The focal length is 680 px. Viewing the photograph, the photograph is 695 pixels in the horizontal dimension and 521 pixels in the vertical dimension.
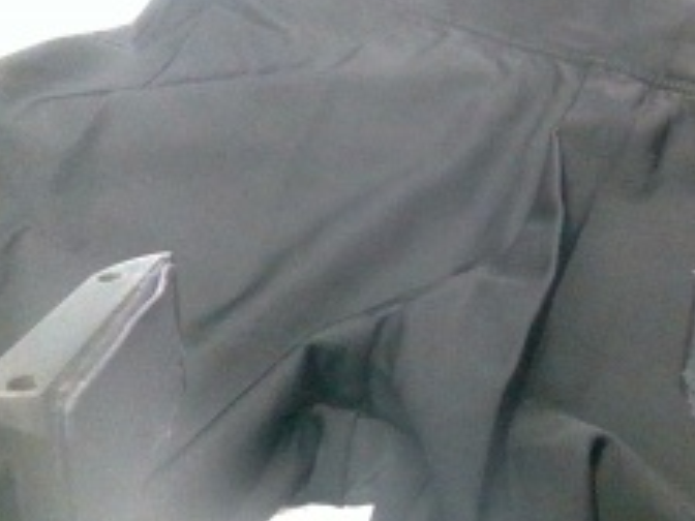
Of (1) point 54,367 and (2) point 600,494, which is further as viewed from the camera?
(2) point 600,494

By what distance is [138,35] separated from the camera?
0.272 meters

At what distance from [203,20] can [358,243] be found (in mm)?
133

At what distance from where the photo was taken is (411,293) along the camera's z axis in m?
0.185

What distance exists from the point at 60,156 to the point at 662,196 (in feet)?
0.637

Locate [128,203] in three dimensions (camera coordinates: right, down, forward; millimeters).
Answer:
(-70, -19, 219)

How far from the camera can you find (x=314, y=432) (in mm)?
151

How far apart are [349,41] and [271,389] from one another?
0.155 meters

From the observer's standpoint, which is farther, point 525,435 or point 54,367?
point 525,435

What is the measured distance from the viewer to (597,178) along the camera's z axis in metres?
0.200

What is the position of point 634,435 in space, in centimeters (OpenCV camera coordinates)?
(6.7, 4.1, 15.6)

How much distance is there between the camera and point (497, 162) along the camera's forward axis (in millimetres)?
210

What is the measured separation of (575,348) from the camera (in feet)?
0.556

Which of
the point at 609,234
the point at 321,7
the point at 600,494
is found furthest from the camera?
the point at 321,7

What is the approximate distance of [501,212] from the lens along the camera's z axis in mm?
199

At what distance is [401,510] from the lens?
0.471 feet

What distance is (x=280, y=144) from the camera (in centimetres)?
22.7

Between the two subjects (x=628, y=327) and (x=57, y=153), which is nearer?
(x=628, y=327)

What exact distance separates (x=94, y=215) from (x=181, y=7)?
0.110m

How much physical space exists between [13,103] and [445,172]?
0.493ft

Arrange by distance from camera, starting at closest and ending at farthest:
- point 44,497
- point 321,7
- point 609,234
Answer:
point 44,497
point 609,234
point 321,7

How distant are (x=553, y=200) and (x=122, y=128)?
0.149 meters

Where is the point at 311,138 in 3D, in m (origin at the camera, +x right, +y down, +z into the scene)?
(-0.012, -0.041, 0.227)
